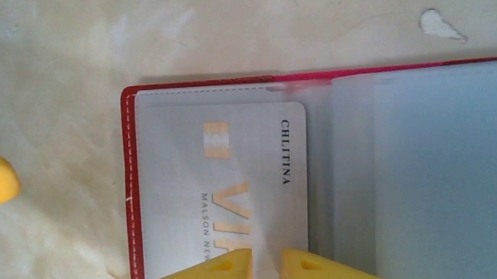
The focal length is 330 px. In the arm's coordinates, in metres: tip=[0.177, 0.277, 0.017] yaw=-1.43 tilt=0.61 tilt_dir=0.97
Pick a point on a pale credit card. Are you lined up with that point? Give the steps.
Pale credit card: pixel (223, 166)
Spot straight below the gripper: (277, 258)
Error right in the picture ≈ -0.018 m
Error up in the picture ≈ 0.027 m
Picture right, in the arm's axes = (cos(yaw), sin(yaw)) = (cos(-1.43), sin(-1.43)) = (0.140, -0.990)
Picture up, in the arm's axes = (-sin(yaw), cos(yaw)) = (0.990, 0.140)
Move = error right × picture right + error up × picture up = -0.018 × (0.140, -0.990) + 0.027 × (0.990, 0.140) = (0.024, 0.022) m
Target = tip + move = (0.177, 0.277) + (0.024, 0.022) = (0.201, 0.299) m
Distance to move = √(0.024² + 0.022²) = 0.033 m
Lined up (within 0.02 m)? 0.033 ≥ 0.02, so no
